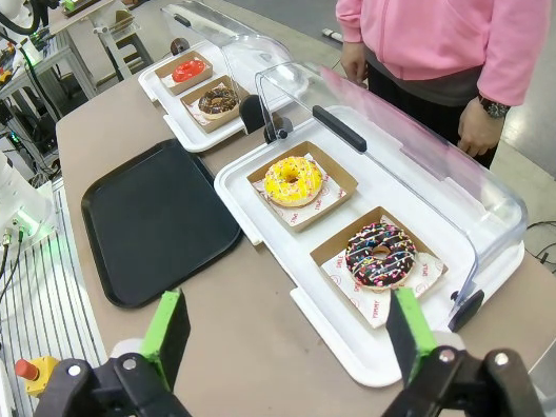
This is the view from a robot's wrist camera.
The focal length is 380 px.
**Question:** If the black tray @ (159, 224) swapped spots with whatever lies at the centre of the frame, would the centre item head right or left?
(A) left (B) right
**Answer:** (A) left

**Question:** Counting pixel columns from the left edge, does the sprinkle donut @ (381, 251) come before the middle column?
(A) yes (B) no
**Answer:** (B) no

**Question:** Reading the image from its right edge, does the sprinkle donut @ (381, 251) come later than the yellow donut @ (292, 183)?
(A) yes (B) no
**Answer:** (B) no

